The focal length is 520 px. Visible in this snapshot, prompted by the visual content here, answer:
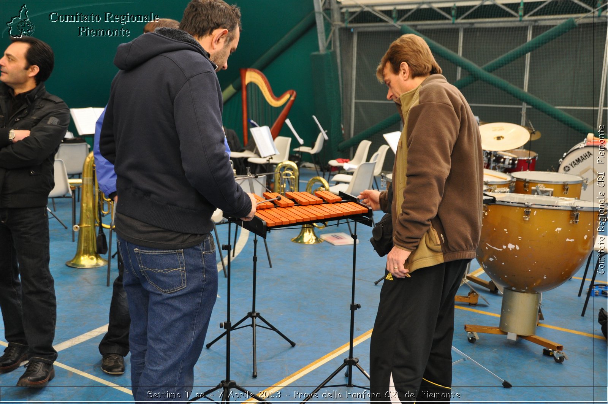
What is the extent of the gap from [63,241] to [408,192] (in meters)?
4.98

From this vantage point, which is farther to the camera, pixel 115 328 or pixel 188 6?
pixel 115 328

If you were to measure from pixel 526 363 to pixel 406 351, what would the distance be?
1.78 metres

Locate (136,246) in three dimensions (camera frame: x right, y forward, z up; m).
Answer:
(-0.61, 1.90, -0.16)

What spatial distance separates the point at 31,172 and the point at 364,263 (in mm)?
3566

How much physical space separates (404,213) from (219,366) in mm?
1781

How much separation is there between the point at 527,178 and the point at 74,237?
193 inches

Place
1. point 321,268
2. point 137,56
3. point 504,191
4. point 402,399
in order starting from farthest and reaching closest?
1. point 321,268
2. point 504,191
3. point 402,399
4. point 137,56

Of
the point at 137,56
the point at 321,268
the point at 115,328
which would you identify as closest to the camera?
the point at 137,56

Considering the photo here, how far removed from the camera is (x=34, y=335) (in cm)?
290

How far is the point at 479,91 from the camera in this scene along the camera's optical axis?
11609 mm

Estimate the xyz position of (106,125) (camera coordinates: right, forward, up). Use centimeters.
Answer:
(-80, 213, 31)

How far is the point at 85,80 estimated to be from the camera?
9.88 metres

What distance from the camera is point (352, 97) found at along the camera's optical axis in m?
12.8

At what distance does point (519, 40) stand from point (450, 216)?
1042 centimetres

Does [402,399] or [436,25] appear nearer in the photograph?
[402,399]

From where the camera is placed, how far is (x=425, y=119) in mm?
2049

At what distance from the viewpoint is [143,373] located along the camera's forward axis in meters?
1.96

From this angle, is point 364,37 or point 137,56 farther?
point 364,37

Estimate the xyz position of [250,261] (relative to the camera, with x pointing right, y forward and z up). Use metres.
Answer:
(-0.55, 5.47, -0.62)

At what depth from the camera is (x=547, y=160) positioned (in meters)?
11.2

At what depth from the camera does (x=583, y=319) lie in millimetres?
4273

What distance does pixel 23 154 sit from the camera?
2.75 meters
